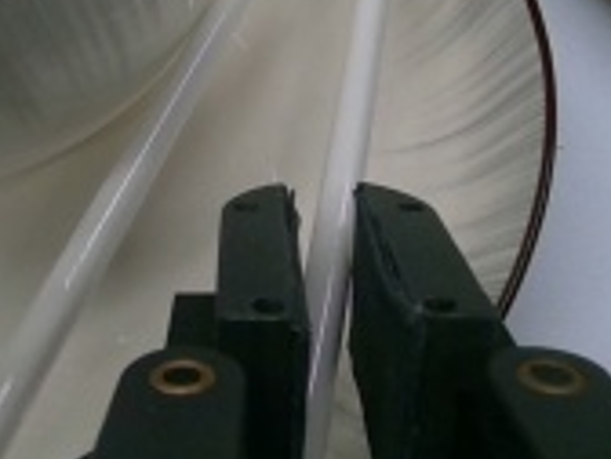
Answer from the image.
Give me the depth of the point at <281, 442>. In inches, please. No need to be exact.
3 inches
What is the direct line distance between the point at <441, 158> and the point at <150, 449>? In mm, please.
93 millimetres
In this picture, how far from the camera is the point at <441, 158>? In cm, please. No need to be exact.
14 centimetres
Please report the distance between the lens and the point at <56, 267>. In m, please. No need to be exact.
0.14 metres
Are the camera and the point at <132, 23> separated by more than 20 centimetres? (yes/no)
no
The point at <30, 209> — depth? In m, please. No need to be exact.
0.15 metres
